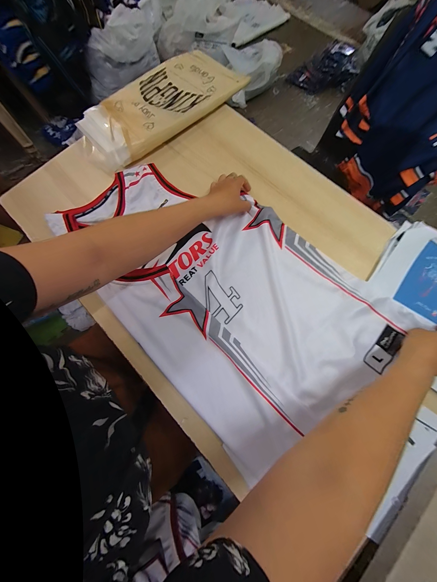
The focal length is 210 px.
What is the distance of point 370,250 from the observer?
0.452 meters

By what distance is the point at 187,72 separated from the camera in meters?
0.568

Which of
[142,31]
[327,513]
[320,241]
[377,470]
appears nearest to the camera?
[327,513]

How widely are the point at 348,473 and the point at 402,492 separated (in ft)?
0.785

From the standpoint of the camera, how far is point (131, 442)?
0.264 m

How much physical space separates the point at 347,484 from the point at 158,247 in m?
0.382

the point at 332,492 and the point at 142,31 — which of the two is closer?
the point at 332,492

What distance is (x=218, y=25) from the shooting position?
4.292ft

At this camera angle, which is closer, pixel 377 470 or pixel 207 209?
pixel 377 470

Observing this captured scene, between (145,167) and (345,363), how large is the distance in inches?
22.97

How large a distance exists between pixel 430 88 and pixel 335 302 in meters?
0.705

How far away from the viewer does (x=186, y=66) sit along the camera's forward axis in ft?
1.865

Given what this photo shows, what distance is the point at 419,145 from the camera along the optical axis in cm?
60.7

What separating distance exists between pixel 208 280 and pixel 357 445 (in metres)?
0.330

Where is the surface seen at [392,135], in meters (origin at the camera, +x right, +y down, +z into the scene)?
(0.552, -0.493, 0.670)

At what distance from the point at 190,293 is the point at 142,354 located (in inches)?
5.99

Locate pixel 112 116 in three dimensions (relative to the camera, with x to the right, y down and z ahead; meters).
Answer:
(-0.280, -0.462, 0.556)

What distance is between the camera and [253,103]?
1.587m

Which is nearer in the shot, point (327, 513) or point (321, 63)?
point (327, 513)

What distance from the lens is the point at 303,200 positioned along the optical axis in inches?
19.43

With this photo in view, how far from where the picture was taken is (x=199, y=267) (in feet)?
1.476

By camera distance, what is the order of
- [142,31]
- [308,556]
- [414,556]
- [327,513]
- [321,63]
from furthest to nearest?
1. [321,63]
2. [142,31]
3. [414,556]
4. [327,513]
5. [308,556]

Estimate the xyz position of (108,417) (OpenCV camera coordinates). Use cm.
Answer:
(-14.1, 16.2, 26.9)
